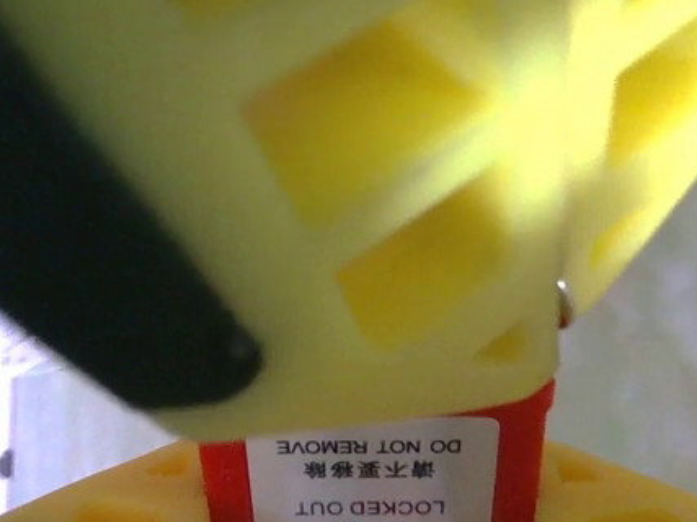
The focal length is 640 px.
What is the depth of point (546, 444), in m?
0.084
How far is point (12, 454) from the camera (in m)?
0.513
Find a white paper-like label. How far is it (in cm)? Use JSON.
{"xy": [371, 516], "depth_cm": 7.1}
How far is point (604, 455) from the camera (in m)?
0.131
